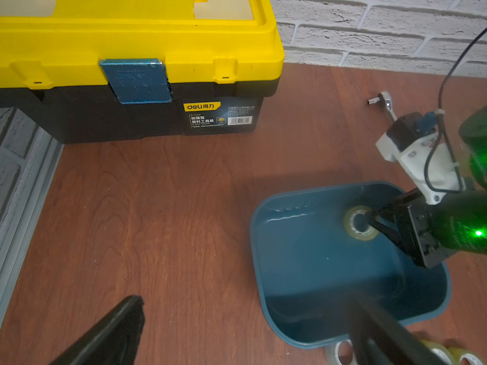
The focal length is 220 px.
Counting only the direction the gripper points, the toolbox located at (x=117, y=59) is ahead of the jaw tips by 20.7 cm.
Measured left/right from the fingertips, the toolbox located at (x=117, y=59) sits 14.4 cm left.
